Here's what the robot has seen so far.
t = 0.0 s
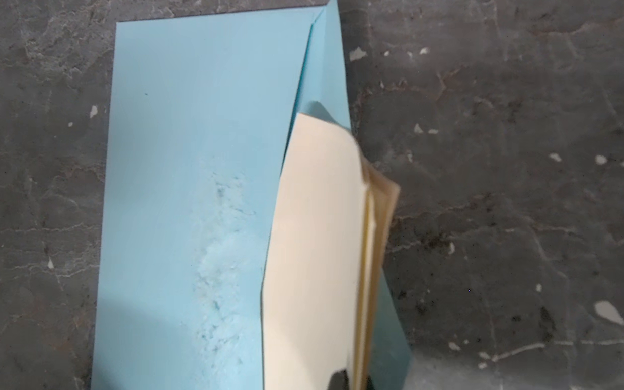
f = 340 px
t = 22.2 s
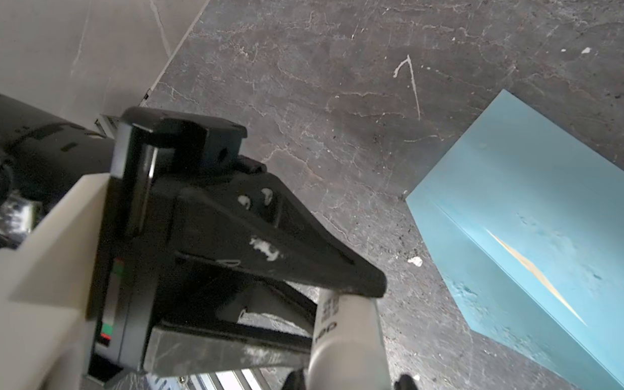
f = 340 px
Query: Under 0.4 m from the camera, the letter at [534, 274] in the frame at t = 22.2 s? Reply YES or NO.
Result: YES.
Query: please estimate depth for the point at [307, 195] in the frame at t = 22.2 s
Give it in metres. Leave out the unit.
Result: 0.373
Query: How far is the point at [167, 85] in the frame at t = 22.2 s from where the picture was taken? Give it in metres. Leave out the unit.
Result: 0.555
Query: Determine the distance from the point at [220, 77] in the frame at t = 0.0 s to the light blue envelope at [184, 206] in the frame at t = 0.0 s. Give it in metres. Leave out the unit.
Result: 0.057
